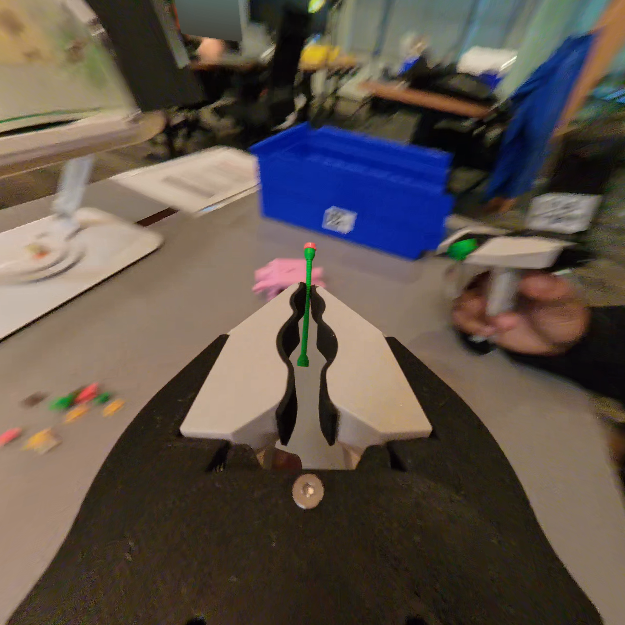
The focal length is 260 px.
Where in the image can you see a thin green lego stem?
[307,304]

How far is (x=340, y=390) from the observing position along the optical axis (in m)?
0.075

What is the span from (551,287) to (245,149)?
301.9 centimetres

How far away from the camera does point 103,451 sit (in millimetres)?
183

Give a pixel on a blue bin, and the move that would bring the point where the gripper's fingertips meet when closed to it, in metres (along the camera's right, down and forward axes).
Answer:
(352, 189), offset (0.054, -0.152, 0.203)

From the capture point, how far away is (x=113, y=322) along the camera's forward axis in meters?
0.259

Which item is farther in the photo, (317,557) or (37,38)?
(37,38)

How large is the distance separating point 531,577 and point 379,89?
5.619ft

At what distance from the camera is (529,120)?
1456mm

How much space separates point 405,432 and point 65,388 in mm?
265

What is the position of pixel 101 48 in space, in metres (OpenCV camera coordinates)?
(-0.193, -0.241, 0.240)

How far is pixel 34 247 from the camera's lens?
29.3 centimetres

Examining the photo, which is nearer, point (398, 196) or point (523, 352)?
point (523, 352)

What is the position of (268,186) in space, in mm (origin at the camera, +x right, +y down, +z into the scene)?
(-68, -191, 399)

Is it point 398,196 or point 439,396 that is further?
point 398,196

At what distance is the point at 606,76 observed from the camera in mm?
3745

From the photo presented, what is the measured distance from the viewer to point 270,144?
403 mm

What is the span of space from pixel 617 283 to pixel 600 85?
4.172 metres

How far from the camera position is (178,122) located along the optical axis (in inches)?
98.50
